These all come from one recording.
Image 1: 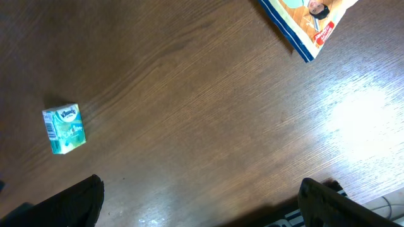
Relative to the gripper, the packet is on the left.
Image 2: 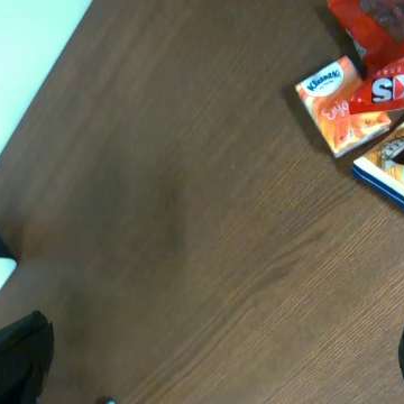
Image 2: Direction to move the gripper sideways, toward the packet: right.
